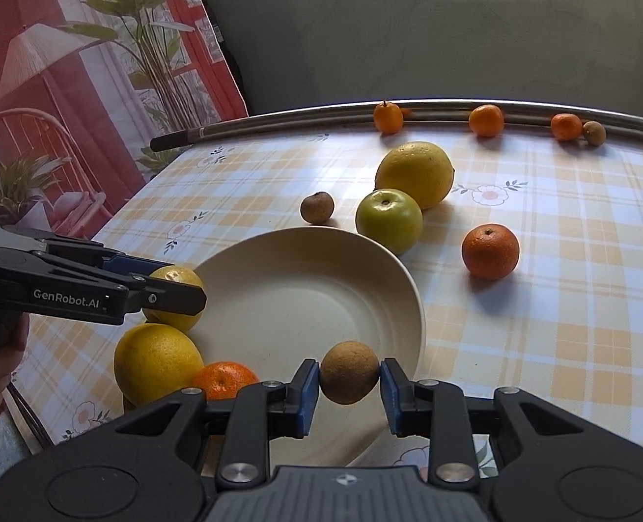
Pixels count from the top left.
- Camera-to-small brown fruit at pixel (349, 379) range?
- 11.8 centimetres
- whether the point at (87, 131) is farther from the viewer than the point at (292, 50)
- nope
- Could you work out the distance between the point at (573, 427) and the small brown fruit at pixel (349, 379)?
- 7.4 centimetres
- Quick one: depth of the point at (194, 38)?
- 82.2 centimetres
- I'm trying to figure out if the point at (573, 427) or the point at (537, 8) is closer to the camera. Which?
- the point at (573, 427)
